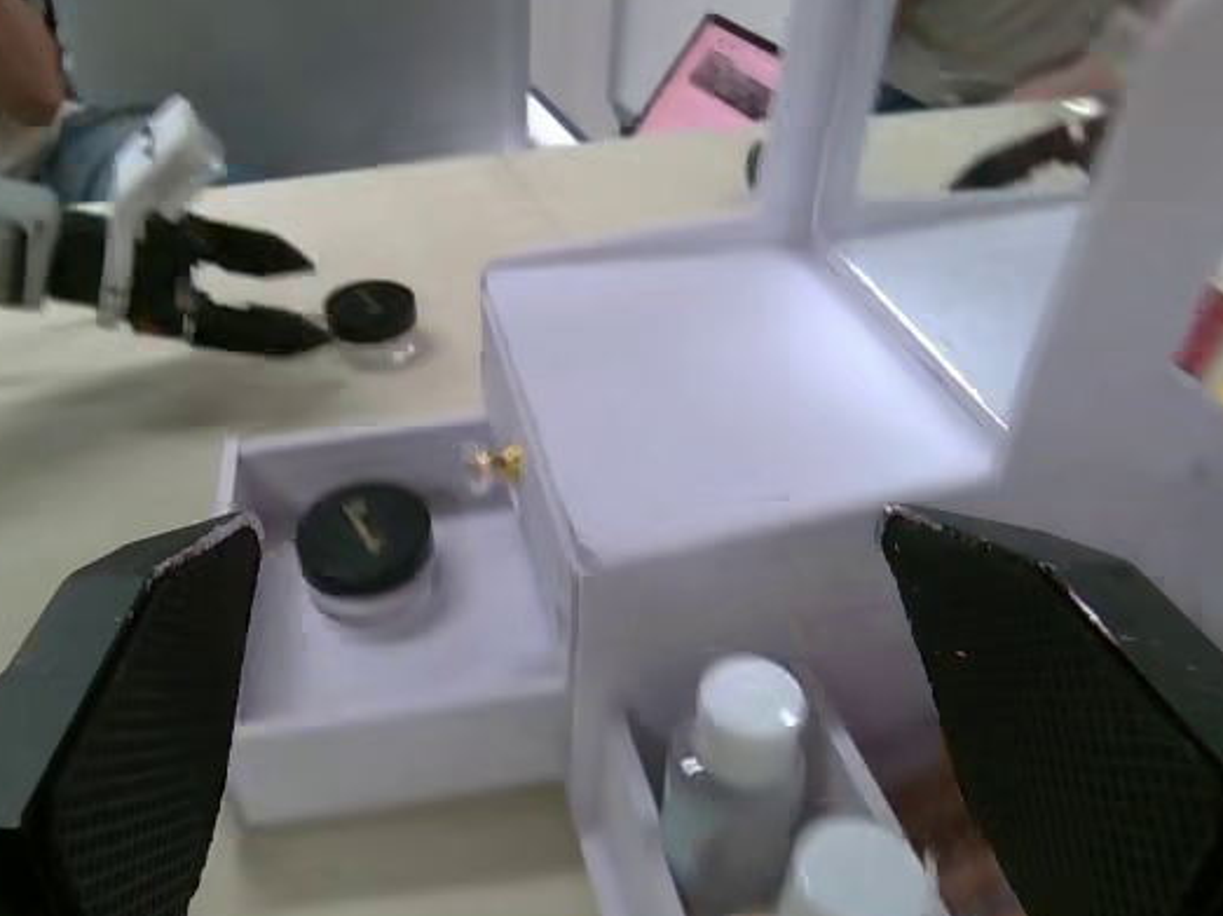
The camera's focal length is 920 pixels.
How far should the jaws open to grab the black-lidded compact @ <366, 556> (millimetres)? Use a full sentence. In reality, the black-lidded compact @ <366, 556> is 50 millimetres wide.
